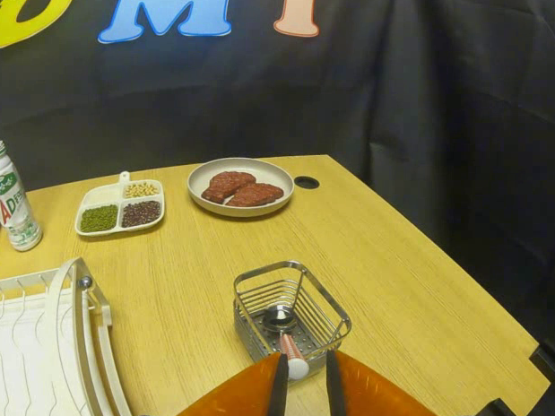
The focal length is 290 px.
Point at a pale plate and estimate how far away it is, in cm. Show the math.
Location: (269, 173)
Opposite edges: (187, 187), (293, 187)
Size in the image = 293 - 187 = 106 px
True size: about 20.5 cm
Distance from the camera = focal length * true size / size in the image = 290 * 20.5 / 106 = 56.1 cm
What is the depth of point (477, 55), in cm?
55.6
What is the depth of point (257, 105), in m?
0.752
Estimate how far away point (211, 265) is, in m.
0.383
